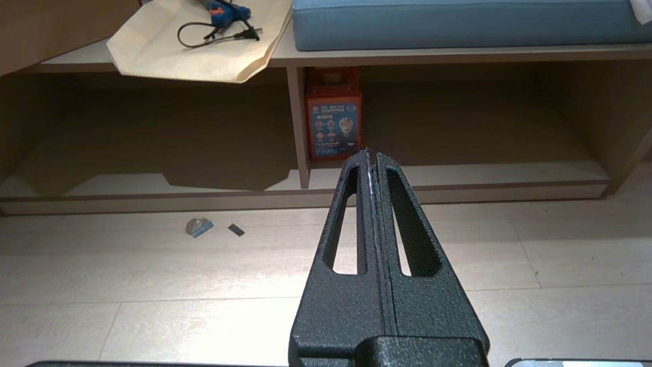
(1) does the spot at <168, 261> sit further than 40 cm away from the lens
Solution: Yes
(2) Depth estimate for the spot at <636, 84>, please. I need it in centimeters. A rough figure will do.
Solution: Approximately 82 cm
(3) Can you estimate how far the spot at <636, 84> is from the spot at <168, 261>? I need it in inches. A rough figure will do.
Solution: Approximately 46 in
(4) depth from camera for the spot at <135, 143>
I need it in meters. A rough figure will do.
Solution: Approximately 1.06 m
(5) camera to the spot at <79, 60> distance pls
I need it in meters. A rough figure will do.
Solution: Approximately 0.68 m
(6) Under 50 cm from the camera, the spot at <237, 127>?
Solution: No
